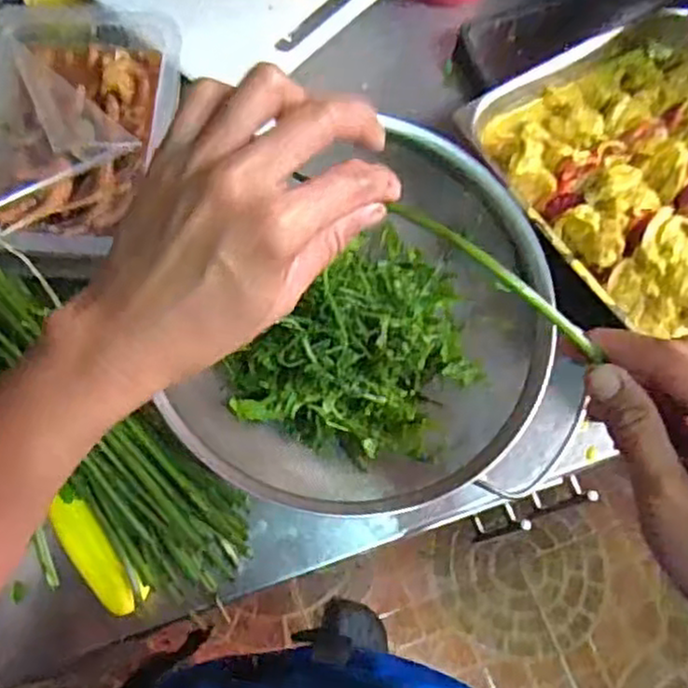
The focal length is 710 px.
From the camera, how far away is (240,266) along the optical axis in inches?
9.50

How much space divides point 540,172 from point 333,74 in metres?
0.186

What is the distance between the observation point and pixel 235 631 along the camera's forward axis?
1.190 meters

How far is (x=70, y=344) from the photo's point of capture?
0.249m

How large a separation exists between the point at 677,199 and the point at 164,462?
41.3 cm

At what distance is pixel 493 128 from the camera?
57.4cm

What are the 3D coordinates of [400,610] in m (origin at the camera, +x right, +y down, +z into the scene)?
(0.094, 0.478, 1.253)

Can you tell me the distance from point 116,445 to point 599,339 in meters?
0.275

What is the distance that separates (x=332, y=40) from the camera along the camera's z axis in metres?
0.588

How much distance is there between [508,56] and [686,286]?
25.7 cm

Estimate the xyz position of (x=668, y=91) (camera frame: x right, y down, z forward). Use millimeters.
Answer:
(240, -187, 586)

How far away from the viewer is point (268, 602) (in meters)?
1.208

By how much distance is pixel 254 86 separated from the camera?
25.1 cm

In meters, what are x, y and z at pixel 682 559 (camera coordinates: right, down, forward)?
(0.119, 0.079, 0.265)

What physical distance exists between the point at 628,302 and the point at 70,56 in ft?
1.437

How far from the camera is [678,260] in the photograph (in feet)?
1.666

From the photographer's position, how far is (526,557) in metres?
1.290

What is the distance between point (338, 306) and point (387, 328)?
0.036 meters
